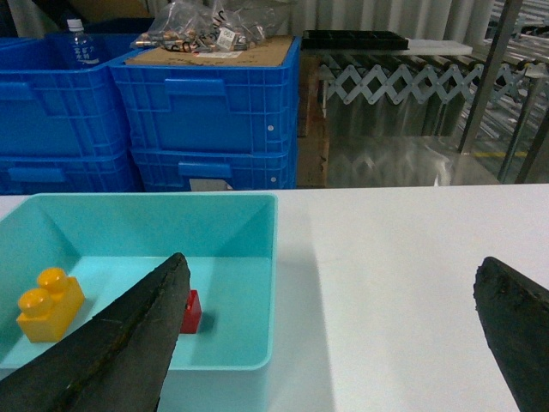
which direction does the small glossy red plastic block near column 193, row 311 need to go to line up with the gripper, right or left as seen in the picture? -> right
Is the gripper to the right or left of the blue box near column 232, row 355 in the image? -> right
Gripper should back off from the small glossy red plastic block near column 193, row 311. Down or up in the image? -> up
